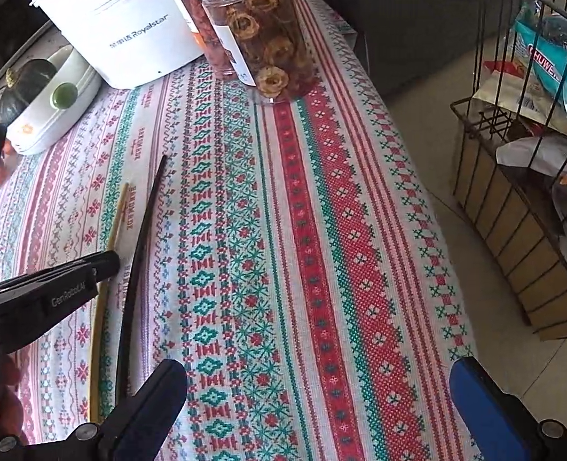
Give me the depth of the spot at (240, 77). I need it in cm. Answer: ~23.3cm
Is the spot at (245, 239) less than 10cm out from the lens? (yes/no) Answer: no
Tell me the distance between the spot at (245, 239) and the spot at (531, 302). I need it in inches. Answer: ~14.2in
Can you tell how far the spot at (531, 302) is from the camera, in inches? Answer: ~12.6in
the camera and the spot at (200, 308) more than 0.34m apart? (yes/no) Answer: no
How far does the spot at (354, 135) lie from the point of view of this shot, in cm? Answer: ~21.2cm
